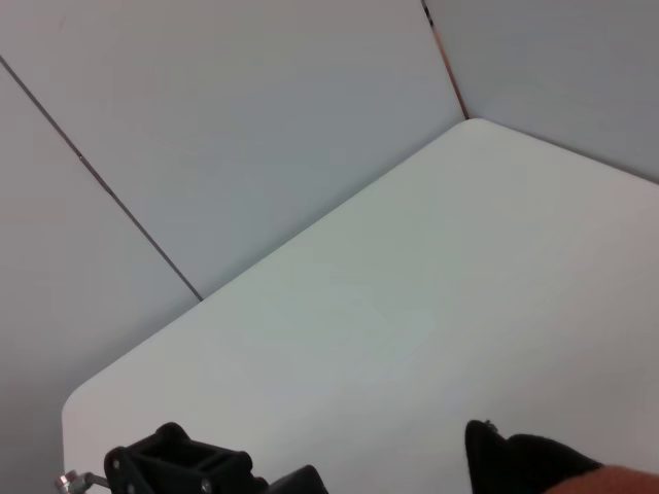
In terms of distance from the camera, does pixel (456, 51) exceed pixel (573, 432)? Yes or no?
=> Yes.
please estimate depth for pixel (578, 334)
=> Estimated at 460 millimetres.
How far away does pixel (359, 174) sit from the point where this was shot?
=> It's roughly 773 millimetres from the lens.
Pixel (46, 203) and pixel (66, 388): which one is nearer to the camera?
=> Closer: pixel (46, 203)
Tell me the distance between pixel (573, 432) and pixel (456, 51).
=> Somewhere around 464 millimetres.
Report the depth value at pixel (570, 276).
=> 505 millimetres or so.
